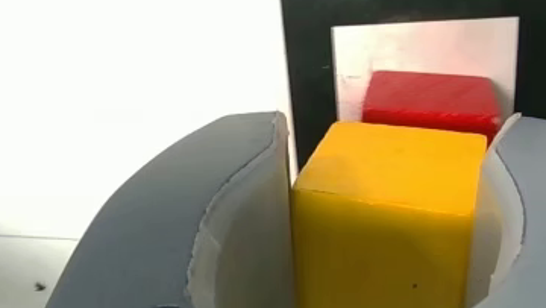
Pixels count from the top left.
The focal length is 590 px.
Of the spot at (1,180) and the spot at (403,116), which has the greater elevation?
The spot at (403,116).
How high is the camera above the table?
20.8 cm.
